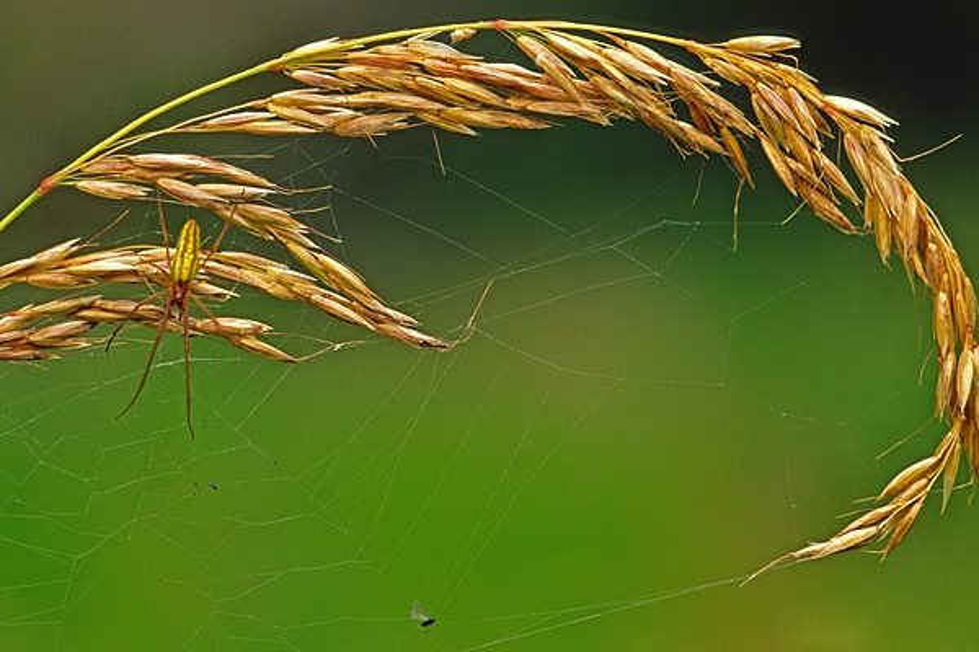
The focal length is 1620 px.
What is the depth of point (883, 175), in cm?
14.1
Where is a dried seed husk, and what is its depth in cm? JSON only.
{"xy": [371, 124], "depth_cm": 14.4}
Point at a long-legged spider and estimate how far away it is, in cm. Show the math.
Position in the image: (177, 299)
Endpoints: (121, 416), (191, 219)
Size in pixels = √((191 − 121)² + (416 − 219)²) = 209 px
True size ≈ 1.9 cm
Depth = focal length × true size / size in pixels = 1620 × 1.9 / 209 = 14.7 cm
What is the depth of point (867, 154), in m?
0.14
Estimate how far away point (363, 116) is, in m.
0.14
